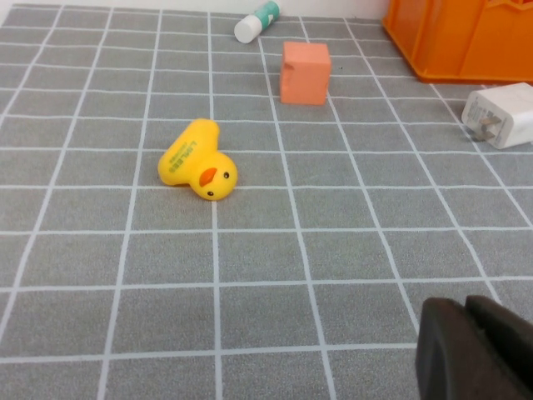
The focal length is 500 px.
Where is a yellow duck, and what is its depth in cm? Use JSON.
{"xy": [193, 162], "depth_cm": 29.2}
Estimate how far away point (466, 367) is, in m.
0.081
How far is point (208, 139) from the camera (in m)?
0.297
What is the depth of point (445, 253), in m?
0.295
